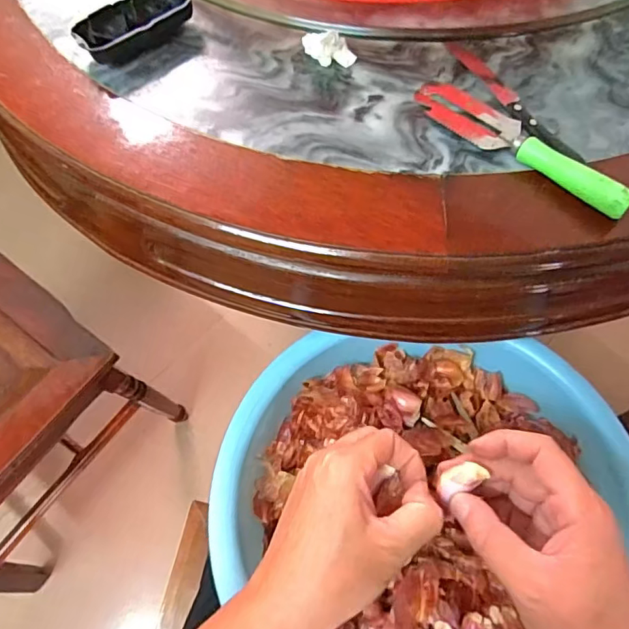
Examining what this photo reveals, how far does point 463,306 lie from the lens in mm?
426

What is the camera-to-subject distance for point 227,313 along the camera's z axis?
3.978ft

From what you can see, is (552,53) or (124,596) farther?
(124,596)

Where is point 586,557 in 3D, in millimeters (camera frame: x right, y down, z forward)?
(143, 127, 269)

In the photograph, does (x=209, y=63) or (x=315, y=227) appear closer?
(x=315, y=227)

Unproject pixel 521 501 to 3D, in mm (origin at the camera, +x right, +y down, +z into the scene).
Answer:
(132, 119, 328)

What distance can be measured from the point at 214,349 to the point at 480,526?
928 millimetres

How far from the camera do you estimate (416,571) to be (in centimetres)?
43.8

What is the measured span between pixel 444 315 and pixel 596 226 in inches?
5.34

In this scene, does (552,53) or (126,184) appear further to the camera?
(552,53)

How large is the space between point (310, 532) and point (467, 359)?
0.274 m

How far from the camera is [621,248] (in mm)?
380

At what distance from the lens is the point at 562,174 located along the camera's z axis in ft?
1.234

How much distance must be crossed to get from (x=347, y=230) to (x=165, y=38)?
27.6 centimetres

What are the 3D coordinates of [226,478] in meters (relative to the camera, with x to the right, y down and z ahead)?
(-0.072, 0.134, 0.430)

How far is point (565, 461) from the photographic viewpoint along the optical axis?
287 mm

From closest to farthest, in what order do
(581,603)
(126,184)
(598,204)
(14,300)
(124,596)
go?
(581,603) → (598,204) → (126,184) → (14,300) → (124,596)

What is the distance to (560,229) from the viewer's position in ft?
1.225

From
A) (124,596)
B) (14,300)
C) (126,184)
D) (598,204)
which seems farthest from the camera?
(124,596)

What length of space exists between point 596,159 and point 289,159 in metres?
0.252

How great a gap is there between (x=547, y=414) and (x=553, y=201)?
0.210 meters

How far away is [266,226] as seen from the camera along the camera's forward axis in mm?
387

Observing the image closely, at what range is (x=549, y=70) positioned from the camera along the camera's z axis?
446 millimetres
